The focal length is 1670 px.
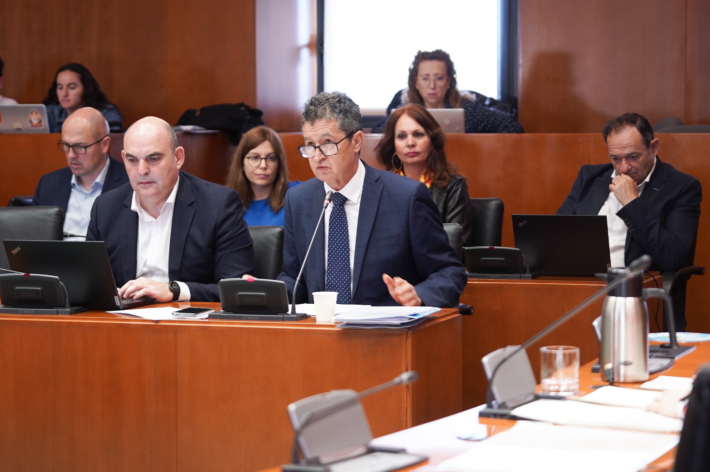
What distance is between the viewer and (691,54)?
11.2 metres

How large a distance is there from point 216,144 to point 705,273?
3.15 m

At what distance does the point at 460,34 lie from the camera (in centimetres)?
1247

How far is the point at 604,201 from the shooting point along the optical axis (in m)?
7.53

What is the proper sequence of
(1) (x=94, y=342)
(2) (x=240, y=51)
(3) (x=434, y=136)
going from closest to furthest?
(1) (x=94, y=342) < (3) (x=434, y=136) < (2) (x=240, y=51)

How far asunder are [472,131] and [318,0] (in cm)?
349

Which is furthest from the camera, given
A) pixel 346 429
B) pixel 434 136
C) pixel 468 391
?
pixel 434 136

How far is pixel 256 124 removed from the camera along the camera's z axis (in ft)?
33.7

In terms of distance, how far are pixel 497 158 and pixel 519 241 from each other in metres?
2.40

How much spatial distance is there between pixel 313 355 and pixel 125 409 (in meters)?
0.55

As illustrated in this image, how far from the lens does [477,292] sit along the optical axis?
21.6 feet

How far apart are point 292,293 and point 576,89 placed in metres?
6.62

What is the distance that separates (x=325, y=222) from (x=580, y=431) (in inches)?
109

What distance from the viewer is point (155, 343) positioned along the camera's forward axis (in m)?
4.33

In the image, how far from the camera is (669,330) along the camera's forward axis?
396cm

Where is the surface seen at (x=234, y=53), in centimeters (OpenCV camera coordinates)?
(-86, -131, 1196)

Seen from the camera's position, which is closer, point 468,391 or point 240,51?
point 468,391

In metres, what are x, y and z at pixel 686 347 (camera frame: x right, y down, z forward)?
(0.83, 0.28, 4.21)

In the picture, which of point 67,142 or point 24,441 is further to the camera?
point 67,142

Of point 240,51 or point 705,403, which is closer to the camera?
point 705,403

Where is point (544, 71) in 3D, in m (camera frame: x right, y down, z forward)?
(1.34, -1.16, 11.81)

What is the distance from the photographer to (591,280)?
21.0 ft

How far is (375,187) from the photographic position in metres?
5.39
